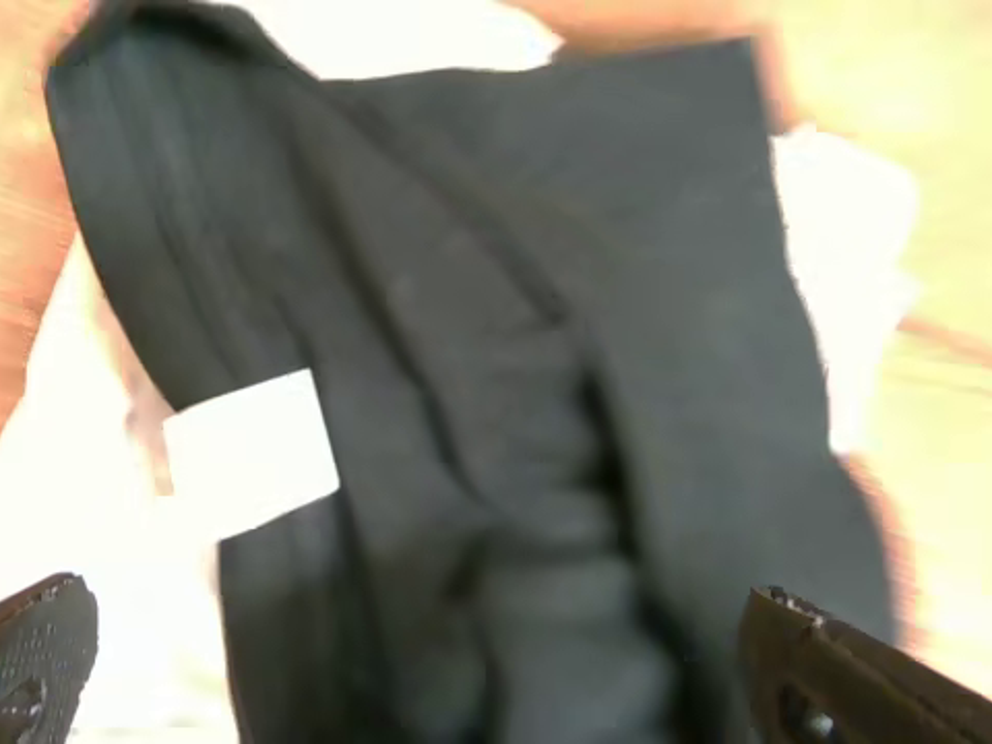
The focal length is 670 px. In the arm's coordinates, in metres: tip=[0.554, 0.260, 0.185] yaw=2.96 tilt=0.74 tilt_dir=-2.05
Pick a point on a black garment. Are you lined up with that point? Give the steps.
Black garment: at (482, 240)
Going straight down, the gripper lands at: (352, 586)
Error right in the image ≈ 0.024 m
Error up in the image ≈ 0.077 m
Image right, in the arm's axes = (cos(yaw), sin(yaw)) = (cos(2.96), sin(2.96)) = (-0.984, 0.181)
Image up, in the arm's axes = (-sin(yaw), cos(yaw)) = (-0.181, -0.984)
Move = error right * image right + error up * image up = 0.024 * (-0.984, 0.181) + 0.077 * (-0.181, -0.984) = (-0.038, -0.071) m
New position = tip + move = (0.554, 0.260) + (-0.038, -0.071) = (0.516, 0.189) m
Distance to move = sqrt((-0.038)^2 + (-0.071)^2) = 0.081 m
Lined up (within 0.02 m)? 0.081 >= 0.02, so no
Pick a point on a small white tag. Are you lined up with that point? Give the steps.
Small white tag: at (251, 463)
Going straight down, the gripper lands at: (352, 586)
Error right in the image ≈ -0.024 m
Error up in the image ≈ 0.024 m
Image right, in the arm's axes = (cos(yaw), sin(yaw)) = (cos(2.96), sin(2.96)) = (-0.984, 0.181)
Image up, in the arm's axes = (-sin(yaw), cos(yaw)) = (-0.181, -0.984)
Move = error right * image right + error up * image up = -0.024 * (-0.984, 0.181) + 0.024 * (-0.181, -0.984) = (0.019, -0.028) m
New position = tip + move = (0.554, 0.260) + (0.019, -0.028) = (0.573, 0.232) m
Distance to move = sqrt(0.019^2 + (-0.028)^2) = 0.034 m
Lined up (within 0.02 m)? 0.034 >= 0.02, so no
